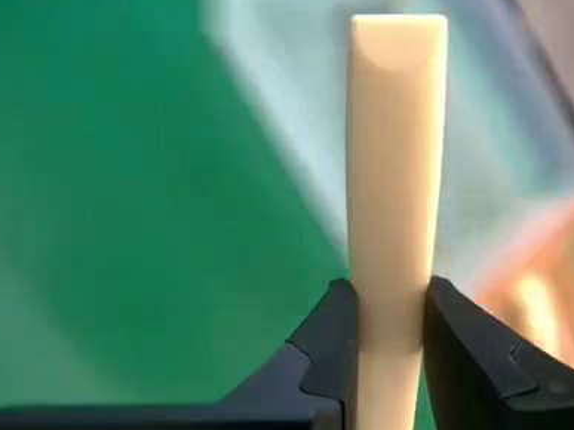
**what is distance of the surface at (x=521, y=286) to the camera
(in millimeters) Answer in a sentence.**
The surface at (x=521, y=286) lies at roughly 380 mm from the camera.

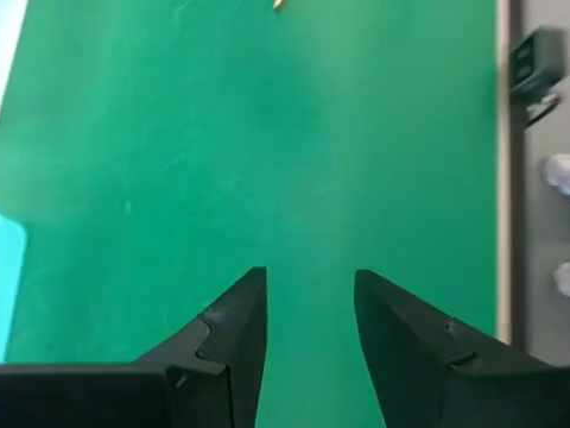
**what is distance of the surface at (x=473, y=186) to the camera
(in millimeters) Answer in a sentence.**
The surface at (x=473, y=186) lies at roughly 373 mm from the camera.

